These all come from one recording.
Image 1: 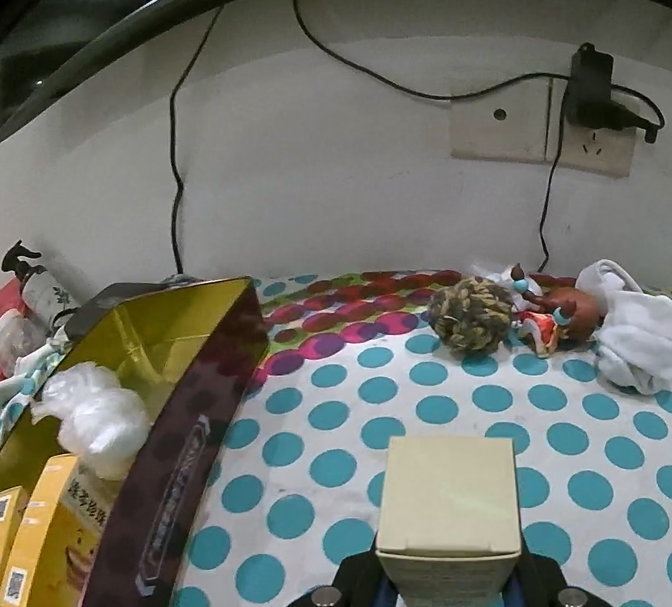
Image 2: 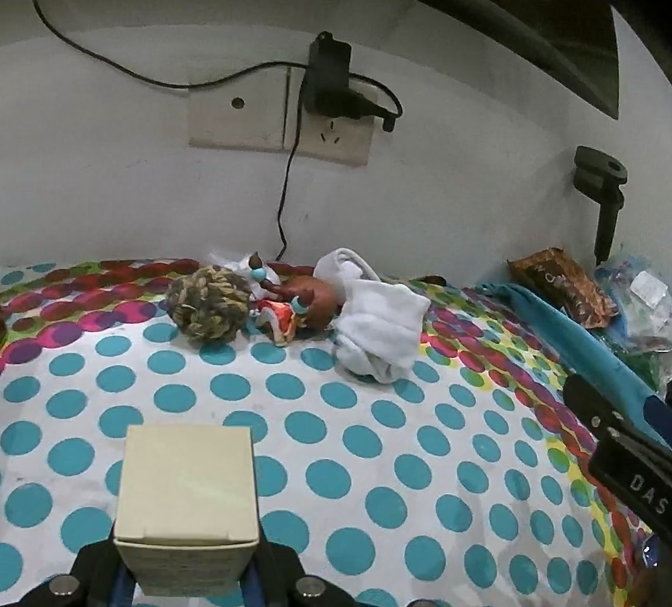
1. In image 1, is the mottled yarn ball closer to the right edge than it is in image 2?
Yes
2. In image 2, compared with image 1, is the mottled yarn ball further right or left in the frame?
Left
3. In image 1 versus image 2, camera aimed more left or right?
Left
